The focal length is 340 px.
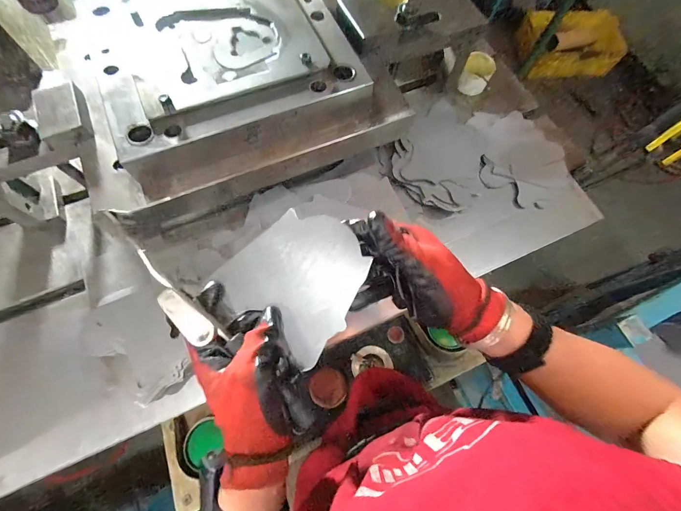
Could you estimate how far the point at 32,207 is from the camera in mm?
530

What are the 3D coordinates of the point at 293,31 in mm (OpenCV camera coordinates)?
(-63, -298, 450)

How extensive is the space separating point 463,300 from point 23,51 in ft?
2.767

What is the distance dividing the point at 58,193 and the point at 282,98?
435 mm

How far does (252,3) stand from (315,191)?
0.892 feet

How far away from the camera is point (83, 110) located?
441 millimetres

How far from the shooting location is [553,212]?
601 mm

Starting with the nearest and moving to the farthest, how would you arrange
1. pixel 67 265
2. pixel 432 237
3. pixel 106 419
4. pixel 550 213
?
pixel 432 237, pixel 106 419, pixel 67 265, pixel 550 213

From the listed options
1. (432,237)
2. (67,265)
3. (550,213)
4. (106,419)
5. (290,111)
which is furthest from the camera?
(550,213)

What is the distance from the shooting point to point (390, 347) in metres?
0.591

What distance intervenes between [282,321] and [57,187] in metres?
0.517

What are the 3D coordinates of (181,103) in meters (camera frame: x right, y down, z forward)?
(-0.189, -0.180, 0.403)

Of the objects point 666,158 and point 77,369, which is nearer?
point 77,369

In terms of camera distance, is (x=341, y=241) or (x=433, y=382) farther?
(x=433, y=382)

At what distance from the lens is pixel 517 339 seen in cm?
29.6

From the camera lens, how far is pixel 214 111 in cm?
41.3

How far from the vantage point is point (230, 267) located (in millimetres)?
336

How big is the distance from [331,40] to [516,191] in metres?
0.405

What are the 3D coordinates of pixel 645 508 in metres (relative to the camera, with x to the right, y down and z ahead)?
(0.141, 0.117, 0.161)

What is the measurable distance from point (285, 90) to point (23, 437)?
57.0 cm

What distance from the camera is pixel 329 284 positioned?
1.081 ft

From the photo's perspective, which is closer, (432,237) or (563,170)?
(432,237)

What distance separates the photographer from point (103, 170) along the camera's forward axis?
43.2cm
